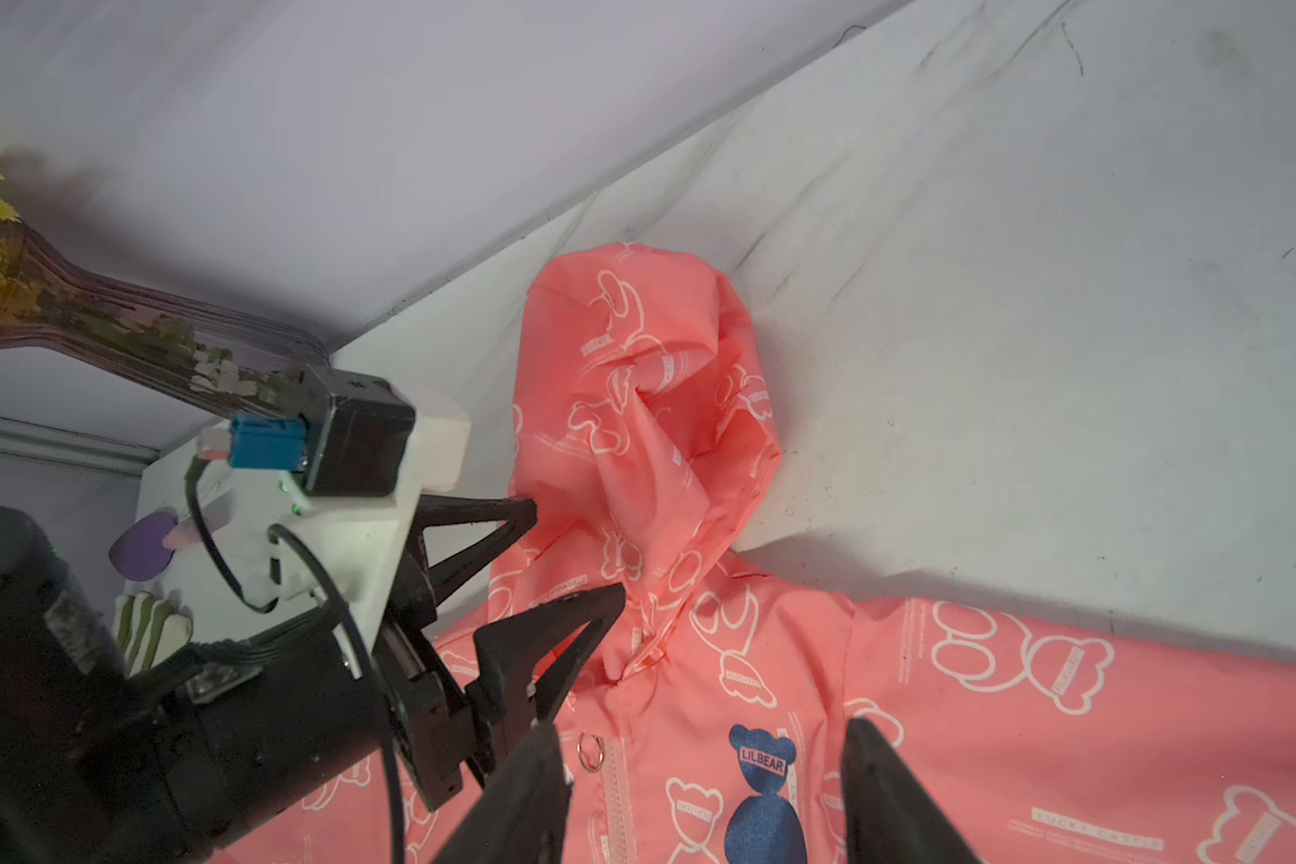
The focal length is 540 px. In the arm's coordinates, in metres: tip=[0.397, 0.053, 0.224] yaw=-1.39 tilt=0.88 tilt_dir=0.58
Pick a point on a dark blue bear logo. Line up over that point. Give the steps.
Dark blue bear logo: pixel (763, 808)
Going straight down, the gripper lands at: (871, 686)
Error right in the picture ≈ -0.058 m
Error up in the picture ≈ -0.055 m
Picture right, in the arm's axes = (cos(yaw), sin(yaw)) = (cos(-1.39), sin(-1.39)) = (0.180, -0.984)
Picture up, in the arm's axes = (-sin(yaw), cos(yaw)) = (0.984, 0.180)
Move = error right × picture right + error up × picture up = -0.058 × (0.180, -0.984) + (-0.055) × (0.984, 0.180) = (-0.065, 0.047) m
Target = tip + move = (0.397, 0.053) + (-0.065, 0.047) = (0.332, 0.100) m
Distance to move = √((-0.065)² + 0.047²) = 0.080 m
Lined up already (within 0.02 m)? 0.080 ≥ 0.02, so no
